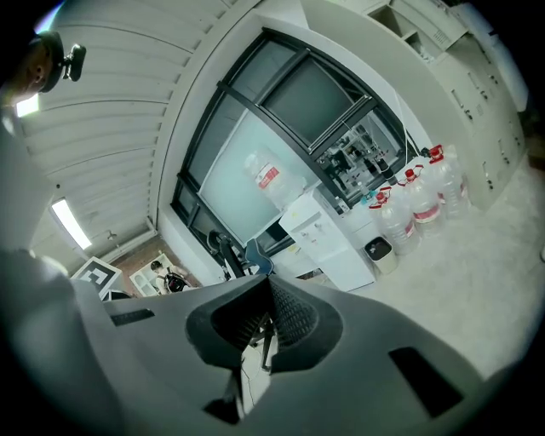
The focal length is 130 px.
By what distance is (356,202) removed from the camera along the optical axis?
118.4 cm

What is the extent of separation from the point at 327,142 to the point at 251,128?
0.883 metres

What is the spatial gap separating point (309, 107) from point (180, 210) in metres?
3.215

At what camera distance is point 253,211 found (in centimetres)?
182.8

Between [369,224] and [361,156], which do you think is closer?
[369,224]

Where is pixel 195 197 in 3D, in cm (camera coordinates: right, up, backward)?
(-135.3, 32.3, -209.4)

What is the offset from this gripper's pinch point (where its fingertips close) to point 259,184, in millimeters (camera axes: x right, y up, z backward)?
(-76, 268, -771)

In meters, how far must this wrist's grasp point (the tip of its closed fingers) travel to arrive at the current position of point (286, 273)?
1.628

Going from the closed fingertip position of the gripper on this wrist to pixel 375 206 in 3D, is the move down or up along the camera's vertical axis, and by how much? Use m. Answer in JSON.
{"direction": "up", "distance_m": 0.112}

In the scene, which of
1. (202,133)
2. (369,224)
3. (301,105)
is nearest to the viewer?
(369,224)

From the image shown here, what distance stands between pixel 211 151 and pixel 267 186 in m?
1.531

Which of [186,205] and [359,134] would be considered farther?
[186,205]

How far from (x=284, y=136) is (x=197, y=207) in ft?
6.330

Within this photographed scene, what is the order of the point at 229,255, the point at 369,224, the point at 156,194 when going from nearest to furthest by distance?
the point at 229,255 → the point at 369,224 → the point at 156,194

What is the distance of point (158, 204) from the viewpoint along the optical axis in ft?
7.695

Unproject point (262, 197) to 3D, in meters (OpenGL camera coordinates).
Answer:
(-0.112, 0.227, -1.677)

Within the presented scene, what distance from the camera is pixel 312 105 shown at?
3.518 feet

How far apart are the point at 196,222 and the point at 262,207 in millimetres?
1758

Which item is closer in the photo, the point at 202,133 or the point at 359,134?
the point at 359,134

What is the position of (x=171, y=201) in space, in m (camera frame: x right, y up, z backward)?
(-2.369, 0.329, -2.607)

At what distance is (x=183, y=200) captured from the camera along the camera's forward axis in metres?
2.564

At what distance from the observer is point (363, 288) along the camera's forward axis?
0.793 m

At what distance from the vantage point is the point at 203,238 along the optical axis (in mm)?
2683

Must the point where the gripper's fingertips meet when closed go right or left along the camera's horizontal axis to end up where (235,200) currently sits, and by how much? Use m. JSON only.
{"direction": "left", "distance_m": 0.527}

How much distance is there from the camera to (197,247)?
2.524 meters

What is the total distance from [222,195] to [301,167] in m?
1.272

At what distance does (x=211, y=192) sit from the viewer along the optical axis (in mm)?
2004
